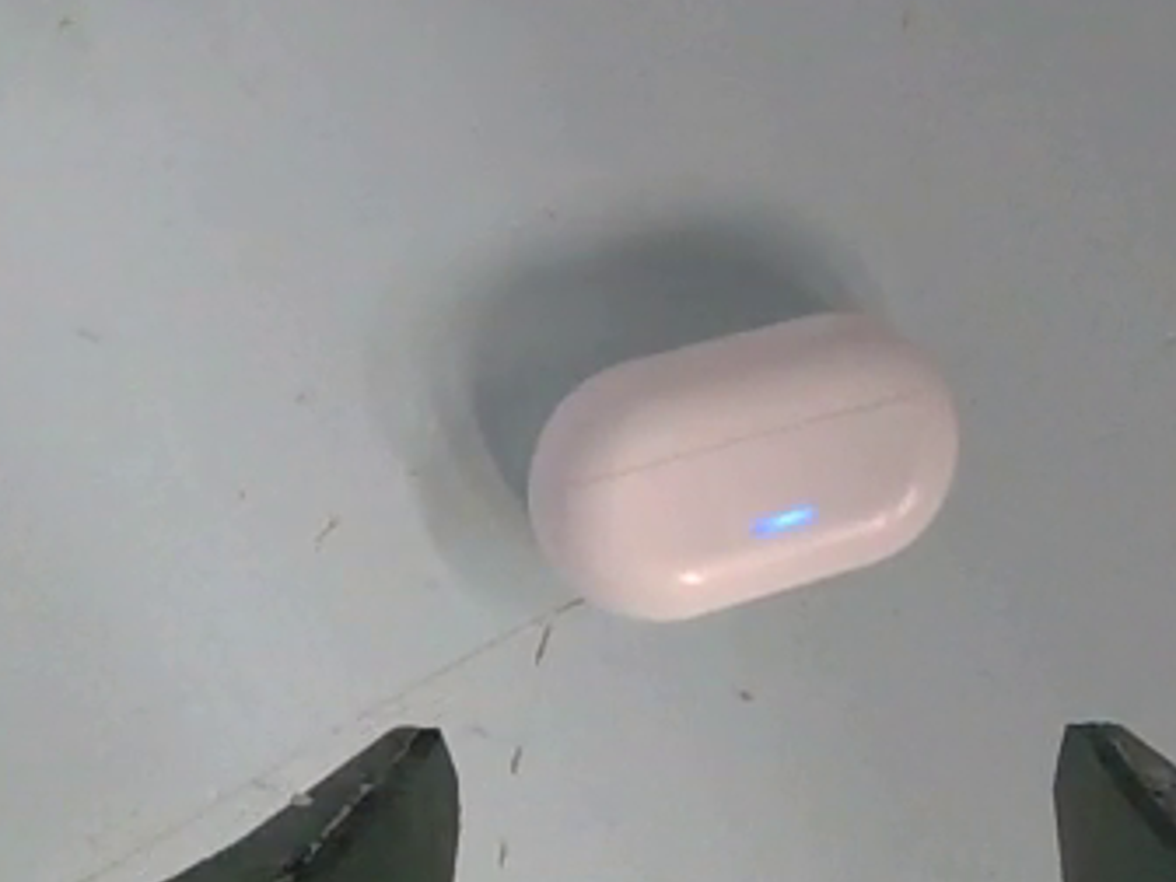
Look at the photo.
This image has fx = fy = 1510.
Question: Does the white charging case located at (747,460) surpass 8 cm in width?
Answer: no

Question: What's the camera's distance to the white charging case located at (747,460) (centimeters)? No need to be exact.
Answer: 22

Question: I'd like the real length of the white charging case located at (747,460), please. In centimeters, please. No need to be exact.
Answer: 7

